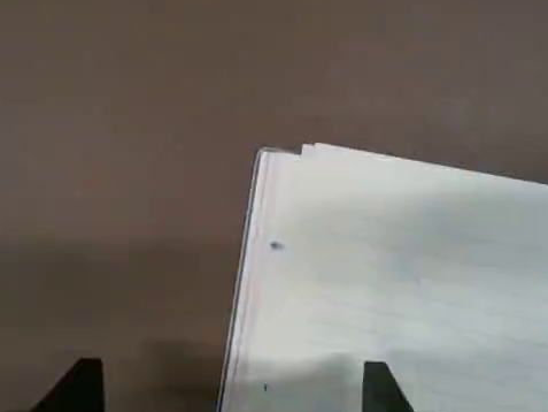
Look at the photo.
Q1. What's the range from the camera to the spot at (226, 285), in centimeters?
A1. 16.9 centimeters

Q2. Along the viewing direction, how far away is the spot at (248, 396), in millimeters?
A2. 165 millimeters

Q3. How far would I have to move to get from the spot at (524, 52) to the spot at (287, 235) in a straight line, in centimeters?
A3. 11.1 centimeters

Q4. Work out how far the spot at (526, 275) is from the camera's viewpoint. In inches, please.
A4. 6.4 inches

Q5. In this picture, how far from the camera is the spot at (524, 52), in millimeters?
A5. 170 millimeters

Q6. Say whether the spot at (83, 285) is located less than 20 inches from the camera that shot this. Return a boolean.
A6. true

